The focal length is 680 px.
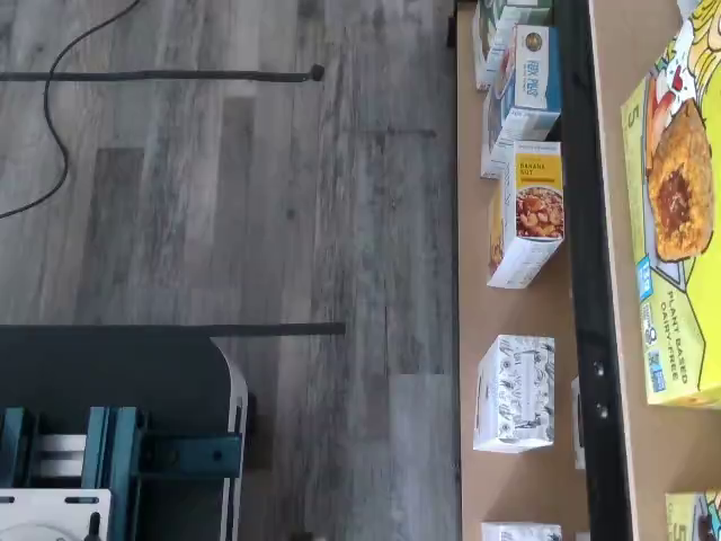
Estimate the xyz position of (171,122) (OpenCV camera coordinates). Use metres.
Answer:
(-0.342, -0.277, 1.178)

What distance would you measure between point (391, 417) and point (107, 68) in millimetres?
791

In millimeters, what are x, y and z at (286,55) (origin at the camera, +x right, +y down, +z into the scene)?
(-150, -408, 1228)

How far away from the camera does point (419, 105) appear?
1203mm

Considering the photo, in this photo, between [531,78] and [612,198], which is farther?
[531,78]

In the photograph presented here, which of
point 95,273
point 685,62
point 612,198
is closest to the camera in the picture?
point 685,62

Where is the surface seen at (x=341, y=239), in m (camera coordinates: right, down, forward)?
(-0.046, -0.071, 1.106)

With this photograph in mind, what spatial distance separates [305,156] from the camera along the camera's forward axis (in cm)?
115.7

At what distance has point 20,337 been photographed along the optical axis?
1.033 meters

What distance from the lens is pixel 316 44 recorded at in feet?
4.052

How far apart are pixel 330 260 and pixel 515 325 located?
31.0cm

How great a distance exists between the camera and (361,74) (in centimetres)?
121.9

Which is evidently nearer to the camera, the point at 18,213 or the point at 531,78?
the point at 531,78

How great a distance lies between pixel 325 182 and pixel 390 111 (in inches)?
7.11

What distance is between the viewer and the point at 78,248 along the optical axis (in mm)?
1114

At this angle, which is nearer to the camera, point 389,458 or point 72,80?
point 389,458

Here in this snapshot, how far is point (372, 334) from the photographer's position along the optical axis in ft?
3.467

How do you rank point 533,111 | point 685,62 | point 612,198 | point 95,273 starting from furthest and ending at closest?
point 95,273, point 533,111, point 612,198, point 685,62

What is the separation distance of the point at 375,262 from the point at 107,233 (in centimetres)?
44.2

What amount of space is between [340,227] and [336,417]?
308mm

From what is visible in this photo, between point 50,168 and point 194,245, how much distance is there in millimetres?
293

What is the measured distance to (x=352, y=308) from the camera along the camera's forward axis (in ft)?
3.508

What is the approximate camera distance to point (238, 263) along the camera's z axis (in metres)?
1.097
